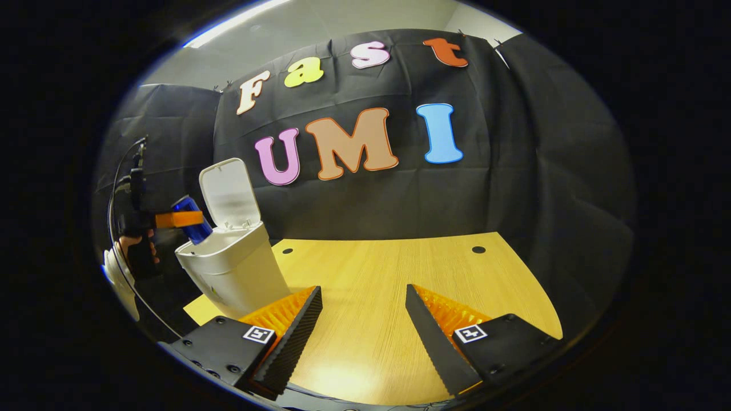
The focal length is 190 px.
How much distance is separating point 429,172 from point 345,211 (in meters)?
0.403

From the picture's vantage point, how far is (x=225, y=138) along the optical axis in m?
0.851

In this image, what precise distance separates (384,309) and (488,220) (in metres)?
0.612

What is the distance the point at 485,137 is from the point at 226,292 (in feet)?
3.226

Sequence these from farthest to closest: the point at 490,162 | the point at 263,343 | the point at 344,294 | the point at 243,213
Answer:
the point at 490,162 > the point at 344,294 > the point at 243,213 > the point at 263,343

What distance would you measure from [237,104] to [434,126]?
1.171 meters

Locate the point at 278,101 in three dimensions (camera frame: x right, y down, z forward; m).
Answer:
(-0.427, -0.713, 0.699)

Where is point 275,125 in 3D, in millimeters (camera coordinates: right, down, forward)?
(-428, -556, 747)

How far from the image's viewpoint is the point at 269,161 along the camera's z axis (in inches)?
32.35

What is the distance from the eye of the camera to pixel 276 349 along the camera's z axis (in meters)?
0.062

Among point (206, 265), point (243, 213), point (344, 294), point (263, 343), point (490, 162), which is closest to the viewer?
point (263, 343)

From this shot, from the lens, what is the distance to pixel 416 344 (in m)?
0.296

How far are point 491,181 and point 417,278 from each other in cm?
53.6

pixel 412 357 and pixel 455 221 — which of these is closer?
pixel 412 357

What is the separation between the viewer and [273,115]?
0.729 m

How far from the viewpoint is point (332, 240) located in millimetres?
907

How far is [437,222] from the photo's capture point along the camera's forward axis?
0.746 m

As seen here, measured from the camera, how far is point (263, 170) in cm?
85.2

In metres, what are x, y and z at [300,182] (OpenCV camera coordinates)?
(-0.287, -0.219, 0.831)

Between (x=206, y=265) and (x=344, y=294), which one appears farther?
(x=344, y=294)

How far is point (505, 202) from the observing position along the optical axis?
2.050 feet

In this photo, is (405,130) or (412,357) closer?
(412,357)

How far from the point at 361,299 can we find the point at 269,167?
2.678 ft
